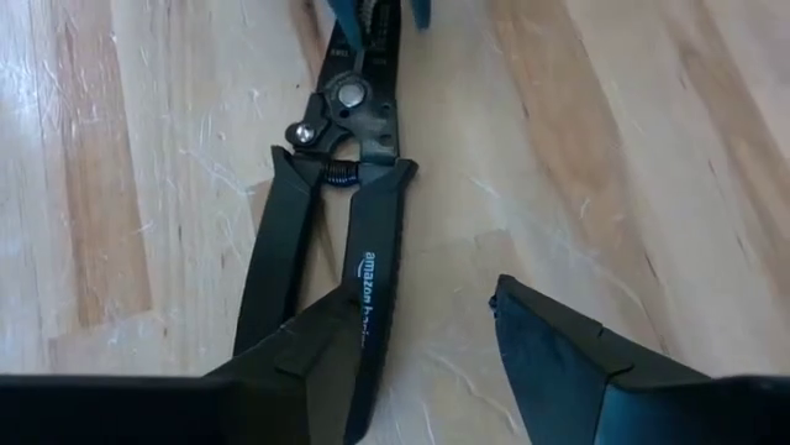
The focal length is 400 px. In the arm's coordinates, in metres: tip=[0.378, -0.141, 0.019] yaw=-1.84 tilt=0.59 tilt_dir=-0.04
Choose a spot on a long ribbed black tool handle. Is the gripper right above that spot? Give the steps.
Long ribbed black tool handle: pixel (269, 297)
Where the gripper would land: (439, 299)
Gap right in the picture: about -0.055 m
Gap up in the picture: about 0.000 m
Picture right, in the arm's axes = (cos(yaw), sin(yaw)) = (cos(-1.84), sin(-1.84)) = (-0.266, -0.964)
Picture up, in the arm's axes = (-sin(yaw), cos(yaw)) = (0.964, -0.266)
Move = gap right * picture right + gap up * picture up = -0.055 * (-0.266, -0.964) + 0.000 * (0.964, -0.266) = (0.015, 0.053) m
New position = tip + move = (0.378, -0.141) + (0.015, 0.053) = (0.393, -0.088) m
Distance to move = sqrt(0.015^2 + 0.053^2) = 0.055 m
Lined up (within 0.02 m)? 0.055 >= 0.02, so no
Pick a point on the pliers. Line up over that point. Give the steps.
Pliers: pixel (352, 104)
Where the gripper would land: (439, 299)
Gap right in the picture: about -0.029 m
Gap up in the picture: about 0.068 m
Picture right, in the arm's axes = (cos(yaw), sin(yaw)) = (cos(-1.84), sin(-1.84)) = (-0.266, -0.964)
Picture up, in the arm's axes = (-sin(yaw), cos(yaw)) = (0.964, -0.266)
Move = gap right * picture right + gap up * picture up = -0.029 * (-0.266, -0.964) + 0.068 * (0.964, -0.266) = (0.073, 0.010) m
New position = tip + move = (0.378, -0.141) + (0.073, 0.010) = (0.451, -0.131) m
Distance to move = sqrt(0.073^2 + 0.010^2) = 0.074 m
Lined up to begin with (within 0.02 m)? 0.074 >= 0.02, so no
